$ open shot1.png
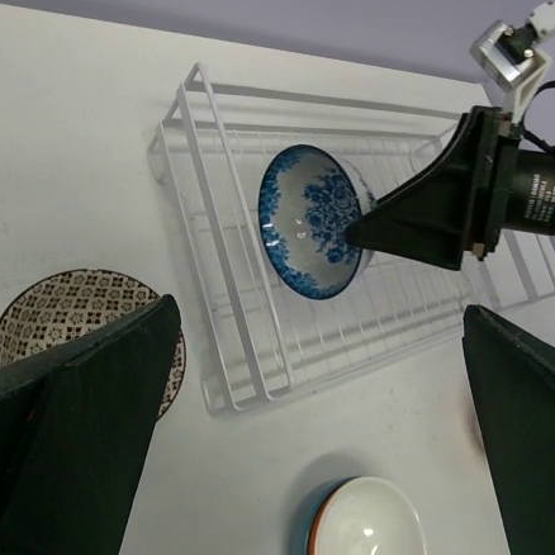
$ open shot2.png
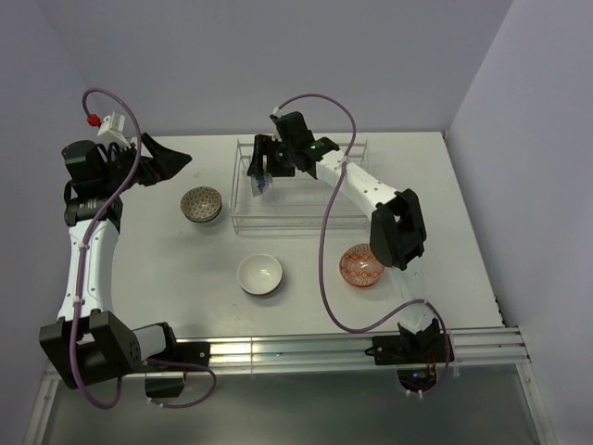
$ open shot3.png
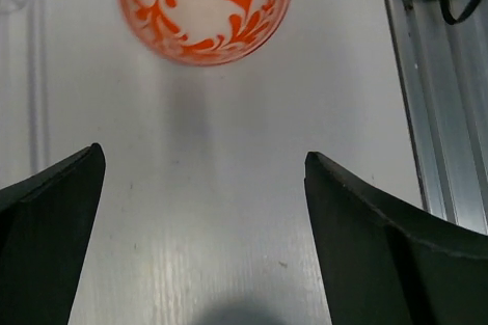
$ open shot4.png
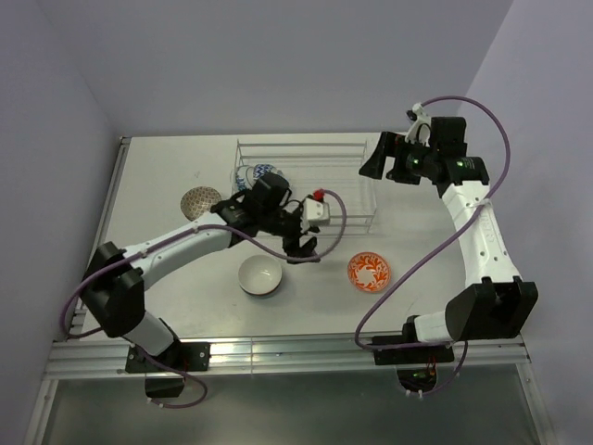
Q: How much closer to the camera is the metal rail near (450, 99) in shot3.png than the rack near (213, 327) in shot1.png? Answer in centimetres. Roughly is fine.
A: 14 centimetres
